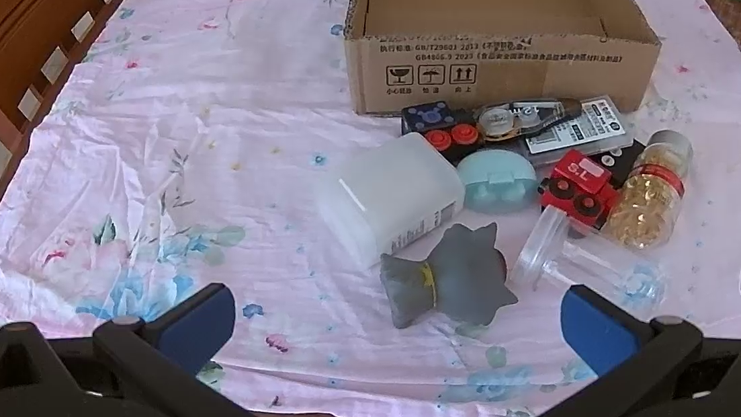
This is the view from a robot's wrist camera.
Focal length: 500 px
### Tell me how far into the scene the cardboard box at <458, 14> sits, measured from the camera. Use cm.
49.3

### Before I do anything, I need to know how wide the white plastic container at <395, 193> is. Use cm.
8.8

